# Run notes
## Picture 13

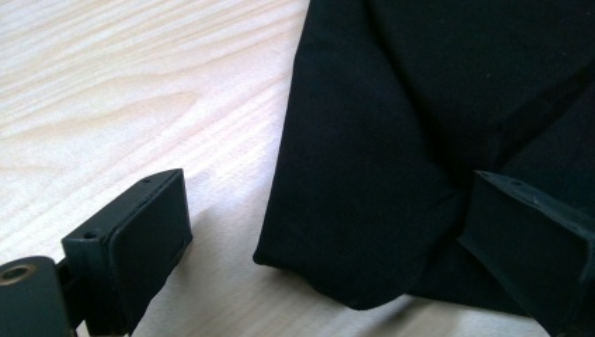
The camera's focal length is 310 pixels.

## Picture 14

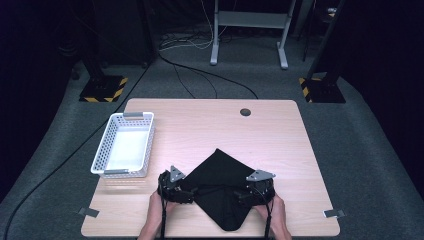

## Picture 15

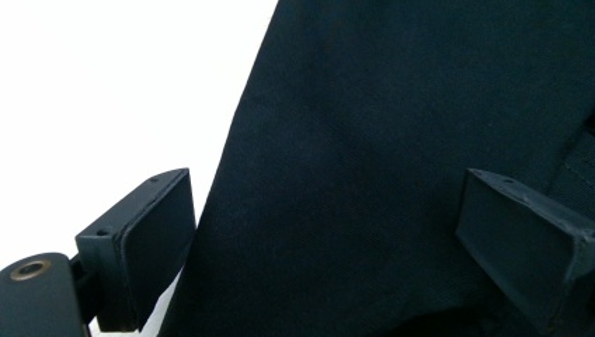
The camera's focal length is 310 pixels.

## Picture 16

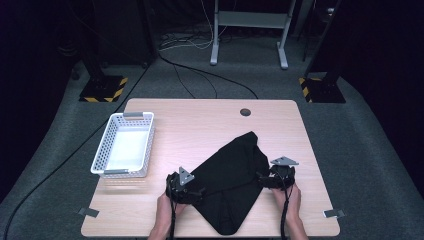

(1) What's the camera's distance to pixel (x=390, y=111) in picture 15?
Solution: 5.8 inches
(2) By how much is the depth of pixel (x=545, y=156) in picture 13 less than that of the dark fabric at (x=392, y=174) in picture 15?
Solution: 1.2 inches
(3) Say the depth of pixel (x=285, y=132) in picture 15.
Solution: 5.1 inches
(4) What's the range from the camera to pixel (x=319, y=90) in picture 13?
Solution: 4.6 inches
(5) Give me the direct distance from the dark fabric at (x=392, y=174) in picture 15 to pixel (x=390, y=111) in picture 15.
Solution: 1.3 inches
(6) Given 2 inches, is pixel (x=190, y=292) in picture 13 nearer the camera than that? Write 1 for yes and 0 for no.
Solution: 0
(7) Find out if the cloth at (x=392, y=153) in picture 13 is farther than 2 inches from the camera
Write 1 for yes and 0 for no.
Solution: 1
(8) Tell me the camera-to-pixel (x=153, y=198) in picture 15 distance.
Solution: 3.1 inches
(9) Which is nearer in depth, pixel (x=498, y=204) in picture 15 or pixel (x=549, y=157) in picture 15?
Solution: pixel (x=498, y=204) in picture 15
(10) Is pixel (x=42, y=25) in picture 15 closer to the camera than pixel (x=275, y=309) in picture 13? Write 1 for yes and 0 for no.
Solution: 0
